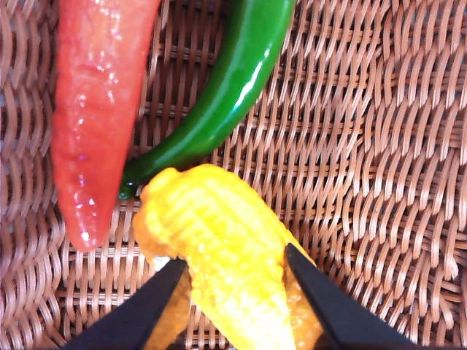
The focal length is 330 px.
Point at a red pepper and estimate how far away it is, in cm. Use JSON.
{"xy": [95, 109], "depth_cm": 11.5}
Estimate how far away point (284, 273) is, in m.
0.110
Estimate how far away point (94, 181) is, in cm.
12.2
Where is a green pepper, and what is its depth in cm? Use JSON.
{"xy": [227, 87], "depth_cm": 12.4}
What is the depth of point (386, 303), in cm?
15.6
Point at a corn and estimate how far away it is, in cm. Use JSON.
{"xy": [227, 255], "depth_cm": 11.1}
